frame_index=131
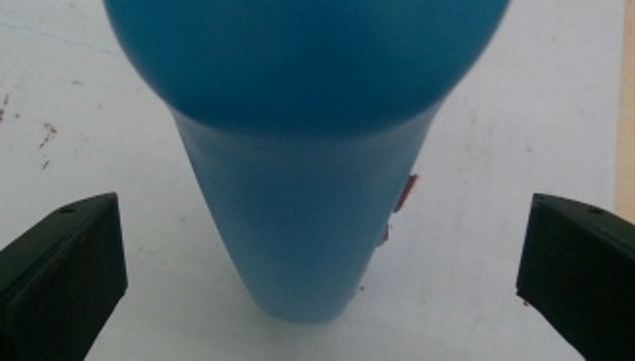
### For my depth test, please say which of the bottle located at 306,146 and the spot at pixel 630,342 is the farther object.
the spot at pixel 630,342

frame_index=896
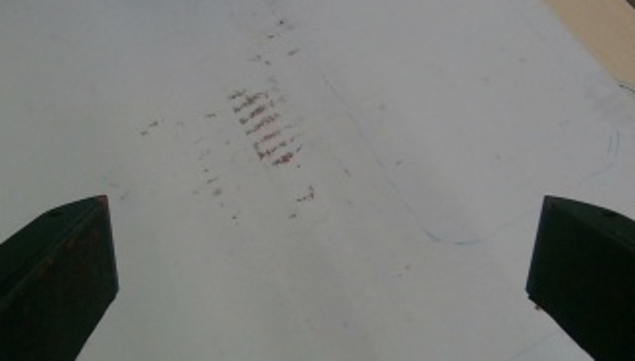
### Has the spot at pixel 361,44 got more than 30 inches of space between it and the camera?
no

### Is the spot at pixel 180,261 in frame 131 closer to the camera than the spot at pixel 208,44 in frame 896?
yes

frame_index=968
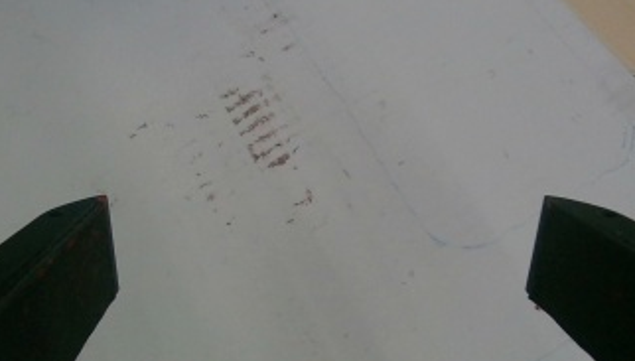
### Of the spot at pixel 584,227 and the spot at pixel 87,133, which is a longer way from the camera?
the spot at pixel 87,133

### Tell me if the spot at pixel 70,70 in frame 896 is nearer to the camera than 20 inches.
yes

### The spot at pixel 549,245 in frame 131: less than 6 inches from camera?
yes

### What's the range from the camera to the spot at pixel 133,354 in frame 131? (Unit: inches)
6.9 inches

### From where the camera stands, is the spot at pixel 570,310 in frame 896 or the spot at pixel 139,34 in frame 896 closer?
the spot at pixel 570,310 in frame 896

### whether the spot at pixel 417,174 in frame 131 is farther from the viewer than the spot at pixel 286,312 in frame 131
yes

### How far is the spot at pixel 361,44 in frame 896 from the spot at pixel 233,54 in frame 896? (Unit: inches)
4.2 inches

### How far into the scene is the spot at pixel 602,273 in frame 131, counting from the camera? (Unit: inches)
3.1 inches

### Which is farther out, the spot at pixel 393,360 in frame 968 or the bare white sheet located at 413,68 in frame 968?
the bare white sheet located at 413,68 in frame 968

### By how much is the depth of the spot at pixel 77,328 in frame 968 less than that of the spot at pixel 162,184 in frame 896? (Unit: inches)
9.1 inches

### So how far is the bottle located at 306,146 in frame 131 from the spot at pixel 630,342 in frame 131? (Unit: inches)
2.5 inches

